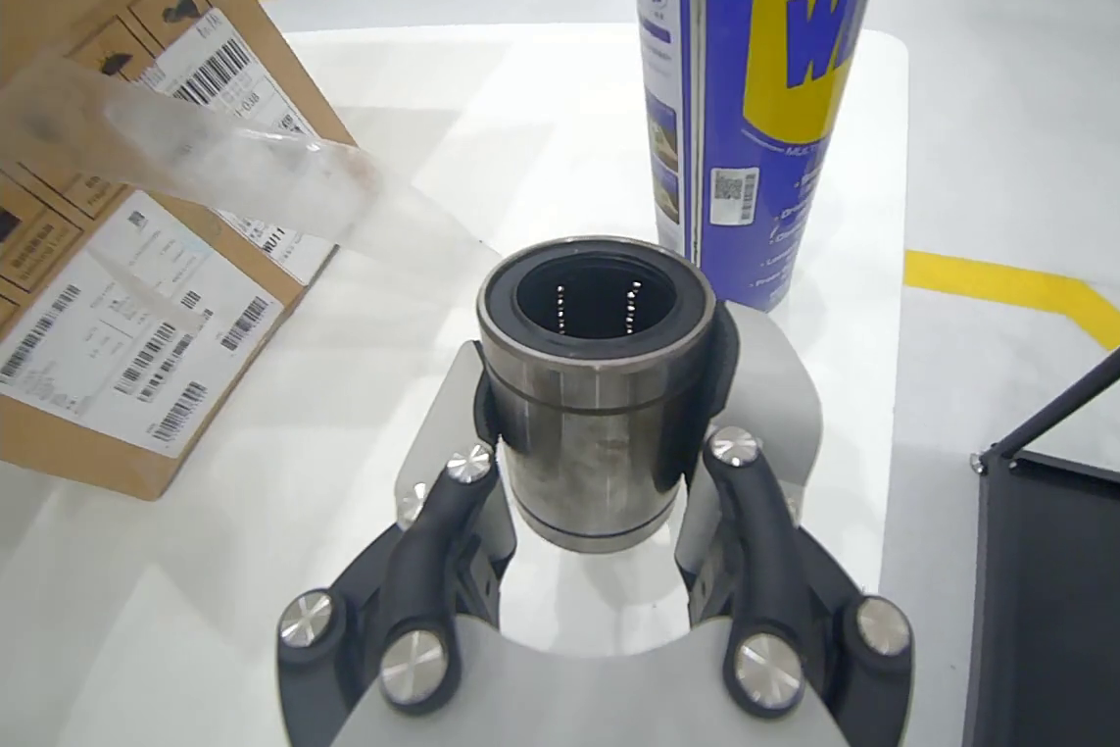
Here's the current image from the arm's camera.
Q1. Horizontal direction for moving the box at [137, 301] to the dark metal cylinder at [590, 488]? (left/right)
A1. right

Q2. In the image, to move the box at [137, 301] to the dark metal cylinder at [590, 488], is the direction down or up?
A2. down

Q3. If the robot picked up the dark metal cylinder at [590, 488] and set it down at the box at [137, 301], would the object move farther from the camera or closer to the camera?
A3. farther

Q4. Would the gripper, opening to 20 millimeters, be too small for the dark metal cylinder at [590, 488]?
A4. yep

